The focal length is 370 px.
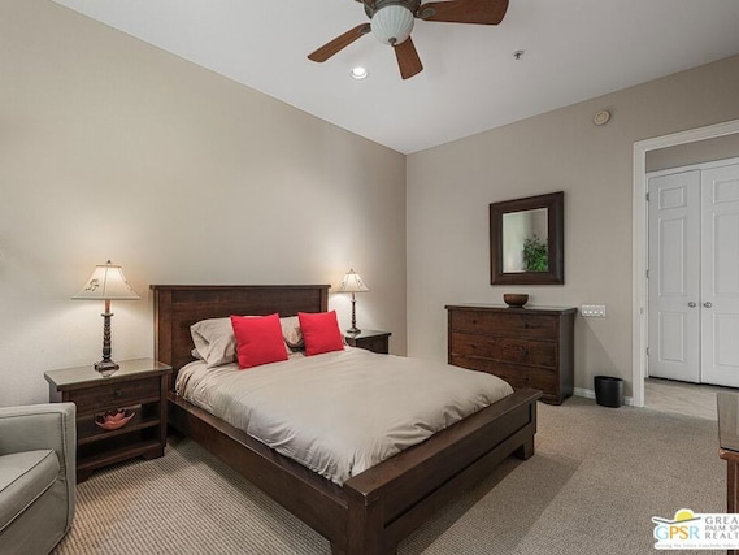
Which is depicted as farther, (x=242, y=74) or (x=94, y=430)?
(x=242, y=74)

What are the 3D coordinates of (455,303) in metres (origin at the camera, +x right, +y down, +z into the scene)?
(1.09, 0.33, 4.83)

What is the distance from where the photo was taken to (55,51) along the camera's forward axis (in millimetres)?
2400

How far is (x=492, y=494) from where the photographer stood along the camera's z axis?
208 centimetres

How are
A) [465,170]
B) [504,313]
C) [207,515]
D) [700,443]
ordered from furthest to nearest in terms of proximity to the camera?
[465,170]
[504,313]
[700,443]
[207,515]

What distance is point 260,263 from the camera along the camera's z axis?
140 inches

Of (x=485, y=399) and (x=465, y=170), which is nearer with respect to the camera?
(x=485, y=399)

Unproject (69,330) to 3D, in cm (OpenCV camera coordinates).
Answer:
(-203, 36, 244)

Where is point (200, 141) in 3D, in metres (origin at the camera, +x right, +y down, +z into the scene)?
(-1.44, -1.16, 3.12)

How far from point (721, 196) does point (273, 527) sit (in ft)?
18.2

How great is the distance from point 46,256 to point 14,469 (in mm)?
1435

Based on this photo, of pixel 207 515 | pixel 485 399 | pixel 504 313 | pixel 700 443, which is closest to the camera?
pixel 207 515

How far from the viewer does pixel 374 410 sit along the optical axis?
1.83 m

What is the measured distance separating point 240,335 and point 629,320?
3.53 meters

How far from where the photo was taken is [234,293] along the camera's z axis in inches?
127

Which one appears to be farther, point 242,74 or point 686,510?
point 242,74

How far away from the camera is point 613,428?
121 inches

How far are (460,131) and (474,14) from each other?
101 inches

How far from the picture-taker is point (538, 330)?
3710 millimetres

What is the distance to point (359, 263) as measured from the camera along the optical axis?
182 inches

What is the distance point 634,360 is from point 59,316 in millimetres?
4746

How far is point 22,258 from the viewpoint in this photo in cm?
226

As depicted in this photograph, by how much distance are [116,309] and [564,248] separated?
4.18 m
